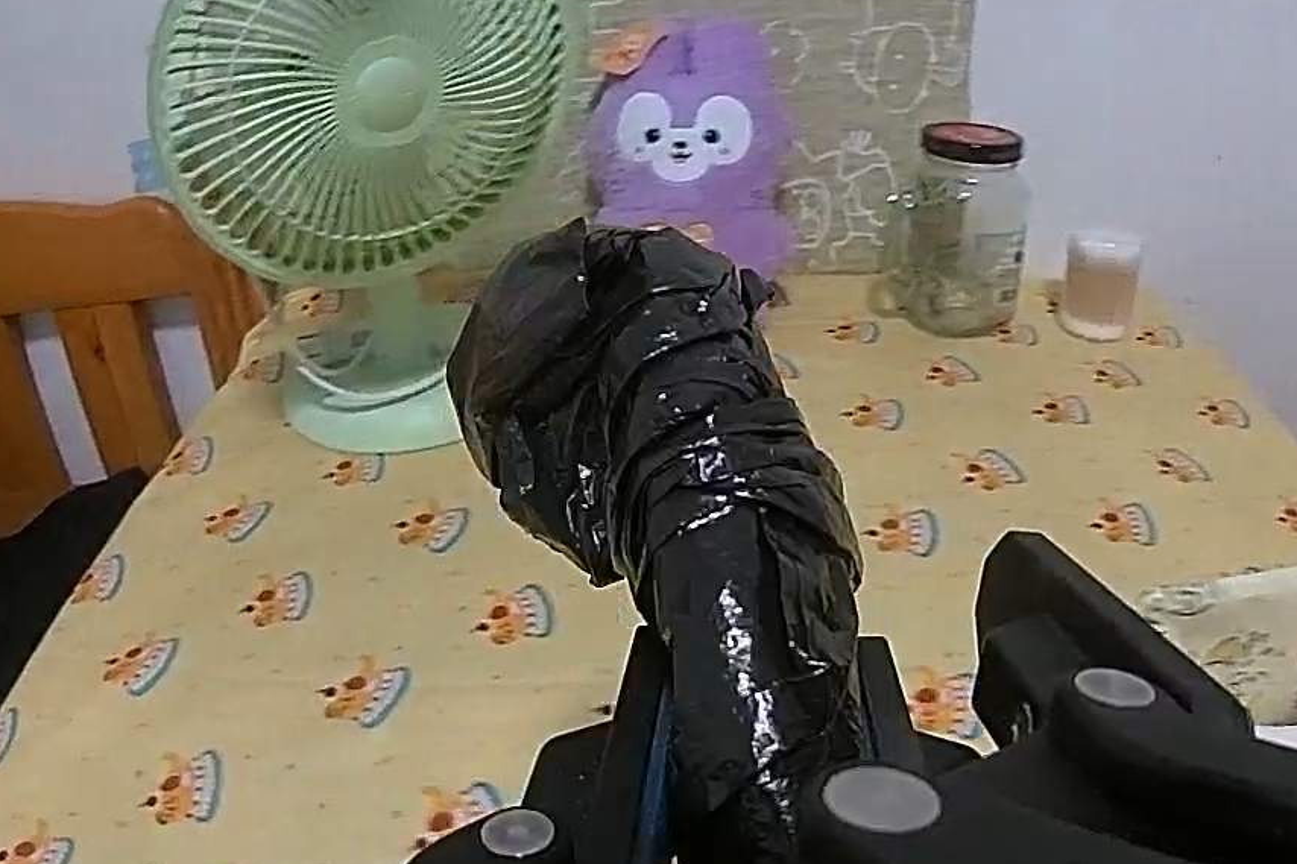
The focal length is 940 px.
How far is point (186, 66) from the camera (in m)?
0.343
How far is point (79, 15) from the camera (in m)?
0.574
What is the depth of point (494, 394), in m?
0.120
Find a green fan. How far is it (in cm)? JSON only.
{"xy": [362, 49], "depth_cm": 37.2}
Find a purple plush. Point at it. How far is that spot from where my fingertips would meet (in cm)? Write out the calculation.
Where the fingertips would meet: at (747, 657), depth ≈ 13.1 cm
Purple plush: at (682, 137), depth ≈ 61.0 cm
Ahead = object depth - fingertip depth = 61.0 - 13.1 = 47.9 cm
Right of the fingertips ≈ -4.4 cm
Down from the fingertips ≈ -22.0 cm
Straight-line distance = √(ahead² + right² + down²) = √(47.9² + (-4.4)² + (-22.0)²) = 52.9 cm
